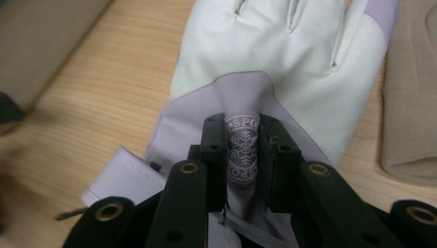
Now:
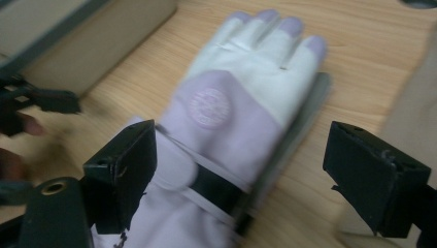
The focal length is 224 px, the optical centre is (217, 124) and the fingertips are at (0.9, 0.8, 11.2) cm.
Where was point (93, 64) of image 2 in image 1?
[33, 66]
